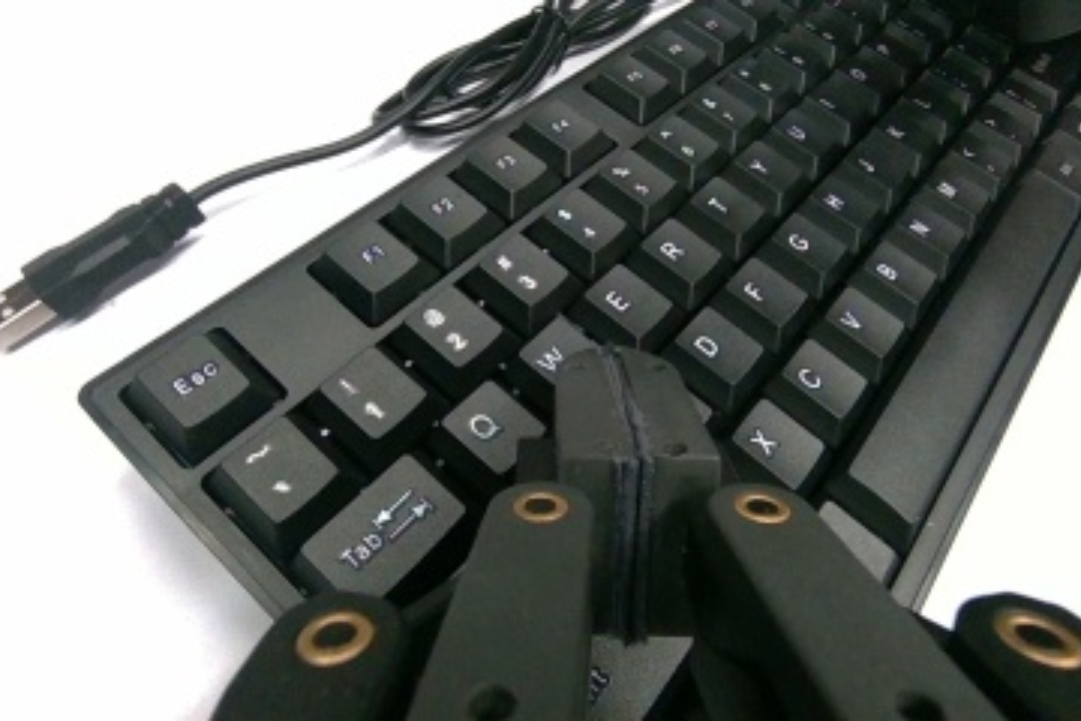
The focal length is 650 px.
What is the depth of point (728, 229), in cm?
14.3
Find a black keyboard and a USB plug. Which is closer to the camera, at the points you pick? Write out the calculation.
Black keyboard: at (788, 202), depth ≈ 15.4 cm
USB plug: at (73, 277), depth ≈ 12.8 cm
Comparison: 12.8 < 15.4
Answer: USB plug
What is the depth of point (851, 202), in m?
0.15
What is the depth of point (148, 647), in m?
0.10
